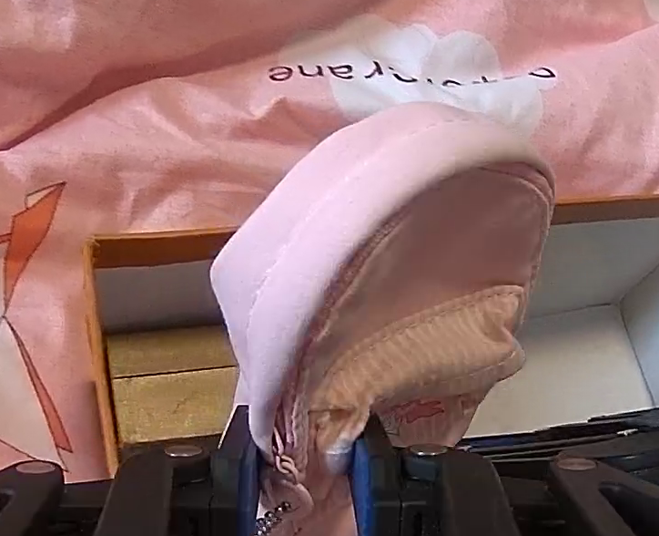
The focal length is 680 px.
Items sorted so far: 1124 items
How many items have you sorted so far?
I have sorted 1124 items so far.

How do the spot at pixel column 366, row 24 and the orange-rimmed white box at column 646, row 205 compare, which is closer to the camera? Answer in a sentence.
Comparing how far the spot at pixel column 366, row 24 and the orange-rimmed white box at column 646, row 205 are from the camera, the nearer is the orange-rimmed white box at column 646, row 205.

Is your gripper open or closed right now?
It is closed around a soft pink item.

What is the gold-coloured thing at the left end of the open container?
A small gold box

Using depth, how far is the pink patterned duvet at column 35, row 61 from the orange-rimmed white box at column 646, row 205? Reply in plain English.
Straight-line distance, the pink patterned duvet at column 35, row 61 to the orange-rimmed white box at column 646, row 205: 295 mm.

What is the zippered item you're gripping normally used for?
Holding small belongings

